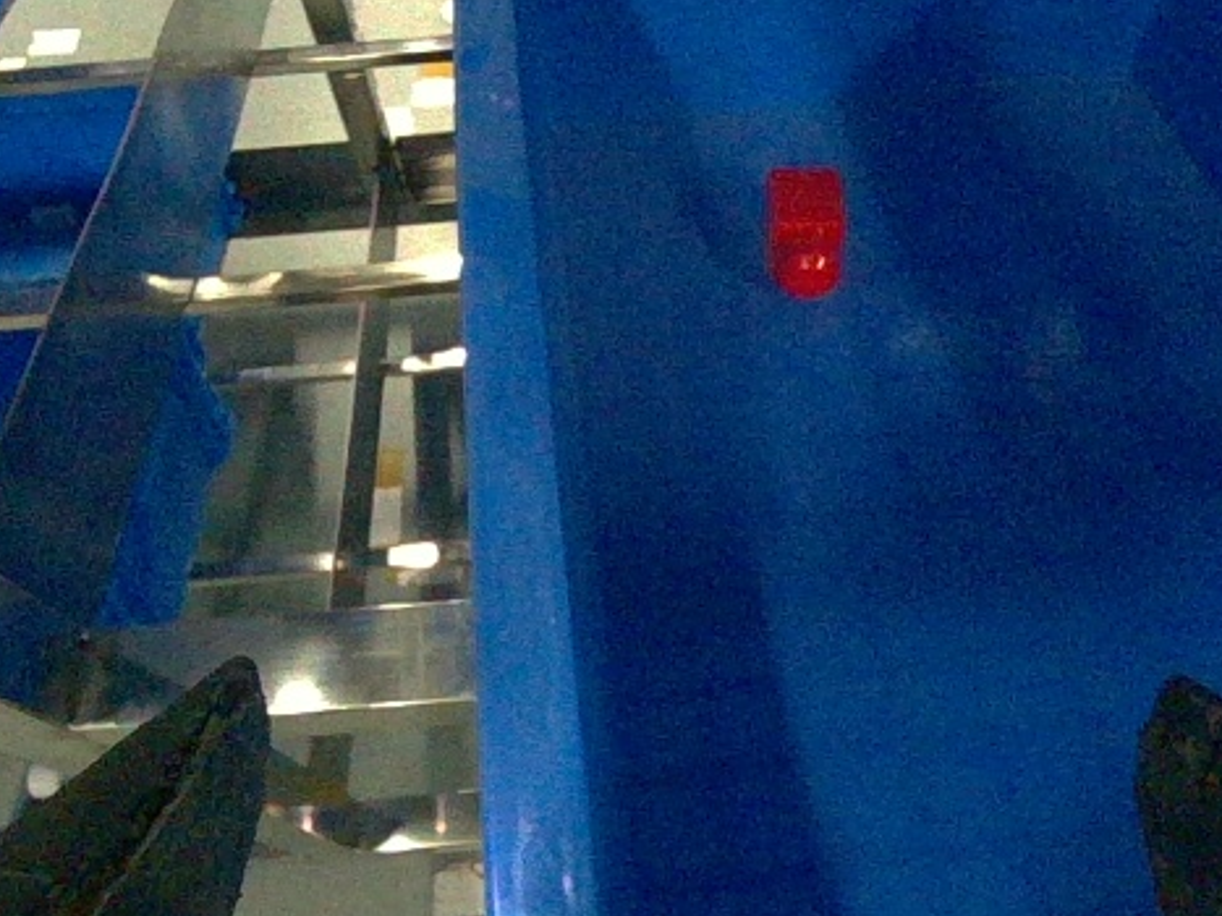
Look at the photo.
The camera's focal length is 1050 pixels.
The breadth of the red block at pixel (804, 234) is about 3.5 cm.
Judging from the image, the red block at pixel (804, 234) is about 6.1 cm long.
